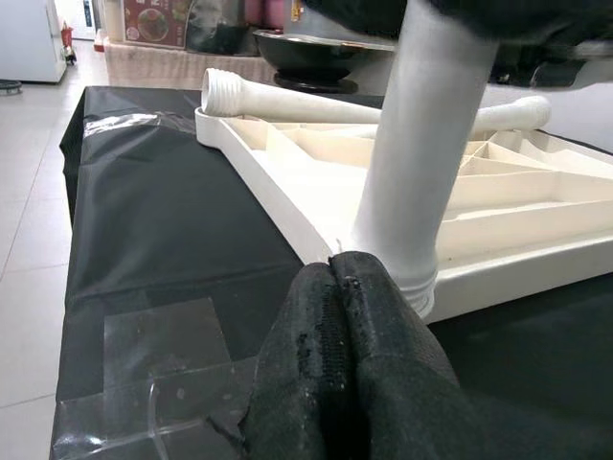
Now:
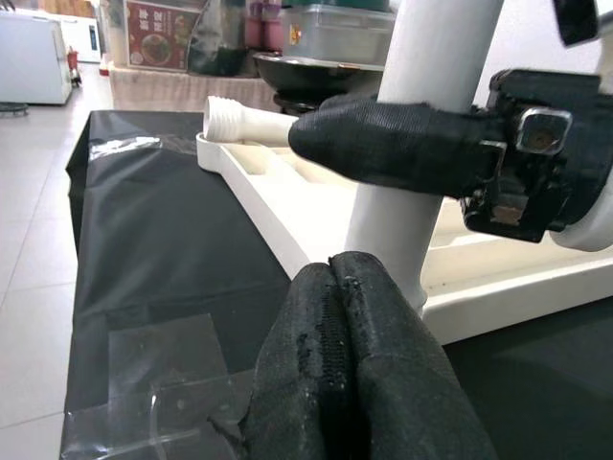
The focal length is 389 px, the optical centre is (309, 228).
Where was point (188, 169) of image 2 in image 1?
[187, 146]
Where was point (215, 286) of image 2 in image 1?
[217, 268]
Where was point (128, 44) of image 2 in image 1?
[124, 19]
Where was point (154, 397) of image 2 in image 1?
[152, 385]
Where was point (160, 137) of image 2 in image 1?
[157, 114]
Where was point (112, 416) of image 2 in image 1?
[107, 406]
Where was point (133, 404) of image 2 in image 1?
[130, 393]
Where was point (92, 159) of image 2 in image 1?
[86, 136]
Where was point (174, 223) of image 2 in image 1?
[173, 203]
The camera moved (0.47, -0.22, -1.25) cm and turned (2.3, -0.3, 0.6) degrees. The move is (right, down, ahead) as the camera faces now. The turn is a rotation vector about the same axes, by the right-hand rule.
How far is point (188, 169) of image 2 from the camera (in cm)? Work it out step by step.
In image 1: (187, 146)
Lens distortion: small
Without the rotation = (187, 146) rotated by (-2.3, 0.3, -0.6) degrees = (189, 164)
Shift in y = 164 - 169 = -5 px, too small to triangulate
Depth by eye ~ 37.2 cm
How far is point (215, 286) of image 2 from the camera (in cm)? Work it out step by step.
In image 1: (217, 268)
Lens distortion: small
Without the rotation = (217, 268) rotated by (-2.3, 0.3, -0.6) degrees = (219, 285)
Shift in x = 219 - 215 = 4 px, too small to triangulate
Depth by eye ~ 22.9 cm
